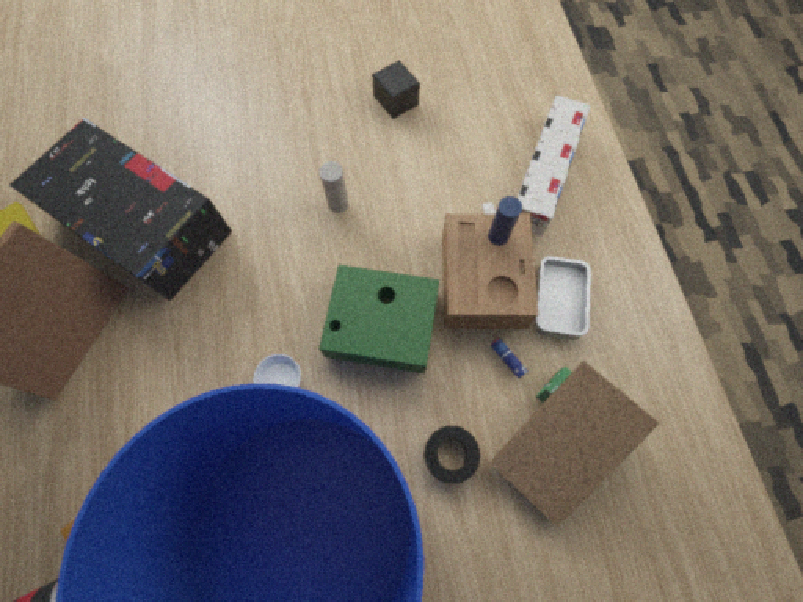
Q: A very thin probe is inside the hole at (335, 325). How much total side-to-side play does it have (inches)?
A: Around 0.5 in
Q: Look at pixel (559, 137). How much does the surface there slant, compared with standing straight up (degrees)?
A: Around 90 deg
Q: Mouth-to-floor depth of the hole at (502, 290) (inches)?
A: Around 0.4 in
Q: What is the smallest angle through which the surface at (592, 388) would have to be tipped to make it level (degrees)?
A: Around 24 deg
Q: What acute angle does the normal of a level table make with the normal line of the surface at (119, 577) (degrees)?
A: Around 90 deg
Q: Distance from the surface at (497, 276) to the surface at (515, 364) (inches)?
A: Around 4.0 in
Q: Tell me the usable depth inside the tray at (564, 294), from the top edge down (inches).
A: Around 0.6 in
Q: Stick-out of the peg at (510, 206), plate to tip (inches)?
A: Around 2.6 in
